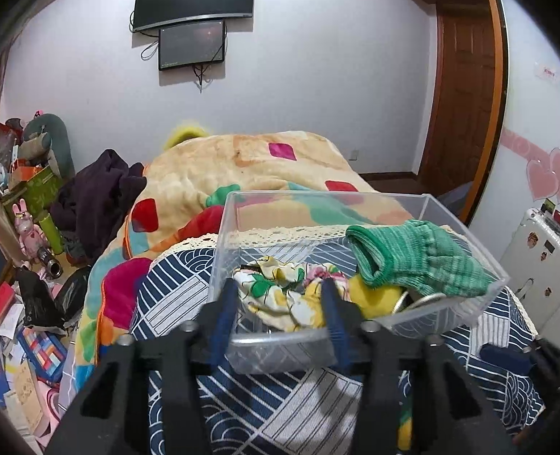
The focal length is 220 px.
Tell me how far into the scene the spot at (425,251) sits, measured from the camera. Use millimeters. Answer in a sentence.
The range from the camera to the spot at (425,251) is 130 millimeters.
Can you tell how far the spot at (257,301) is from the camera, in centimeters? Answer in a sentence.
From the lens, the spot at (257,301) is about 12.2 centimeters away.
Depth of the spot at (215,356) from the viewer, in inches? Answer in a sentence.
The estimated depth of the spot at (215,356) from the camera is 2.6 inches.
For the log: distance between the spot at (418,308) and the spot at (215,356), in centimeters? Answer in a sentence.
A straight line from the spot at (418,308) to the spot at (215,356) would be 11.6 centimeters long.
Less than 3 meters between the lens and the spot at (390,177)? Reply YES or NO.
YES
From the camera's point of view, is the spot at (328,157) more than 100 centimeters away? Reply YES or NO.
NO
